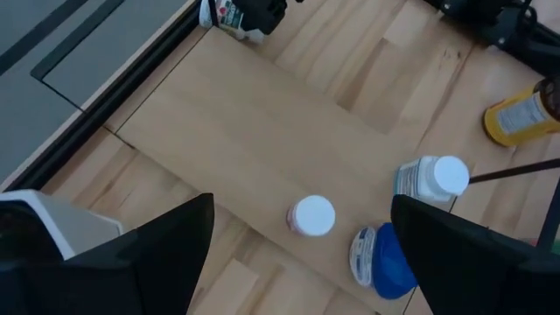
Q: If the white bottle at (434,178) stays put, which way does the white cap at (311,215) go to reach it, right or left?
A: Right
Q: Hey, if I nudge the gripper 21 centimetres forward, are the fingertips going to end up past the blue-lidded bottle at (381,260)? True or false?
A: True
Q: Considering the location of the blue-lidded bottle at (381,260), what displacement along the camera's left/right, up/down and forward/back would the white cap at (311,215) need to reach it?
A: 6.3 centimetres to the right, 3.8 centimetres down, 1.1 centimetres back
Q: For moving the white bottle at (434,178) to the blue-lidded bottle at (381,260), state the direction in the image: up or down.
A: Down
